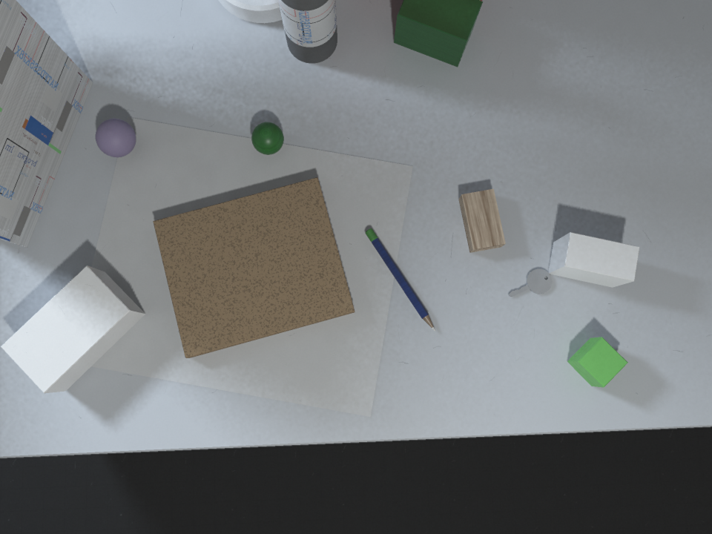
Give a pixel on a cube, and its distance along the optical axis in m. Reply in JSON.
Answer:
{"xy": [597, 362], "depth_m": 0.674}

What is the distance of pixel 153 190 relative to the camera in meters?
0.736

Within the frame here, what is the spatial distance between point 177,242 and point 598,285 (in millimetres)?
469

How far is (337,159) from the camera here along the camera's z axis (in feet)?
2.434

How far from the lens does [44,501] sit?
154.7 cm

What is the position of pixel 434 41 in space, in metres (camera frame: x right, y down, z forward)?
(0.088, -0.253, 0.725)

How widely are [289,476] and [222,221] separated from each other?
101.4cm

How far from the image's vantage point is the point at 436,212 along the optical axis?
73.4 cm

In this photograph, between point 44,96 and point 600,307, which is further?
point 600,307

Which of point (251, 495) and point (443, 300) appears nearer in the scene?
point (443, 300)

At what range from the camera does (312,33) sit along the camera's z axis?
0.690 metres

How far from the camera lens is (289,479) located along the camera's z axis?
1556 mm

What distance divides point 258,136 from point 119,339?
0.888 ft

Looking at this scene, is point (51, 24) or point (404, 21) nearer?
point (404, 21)

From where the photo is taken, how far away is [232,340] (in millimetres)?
690

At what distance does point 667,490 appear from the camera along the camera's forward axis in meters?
1.556

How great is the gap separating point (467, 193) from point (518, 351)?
0.600ft

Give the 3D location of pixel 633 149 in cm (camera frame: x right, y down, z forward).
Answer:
(32.0, -13.6, 74.6)

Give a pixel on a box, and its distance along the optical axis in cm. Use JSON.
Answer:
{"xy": [73, 331], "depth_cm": 66.1}
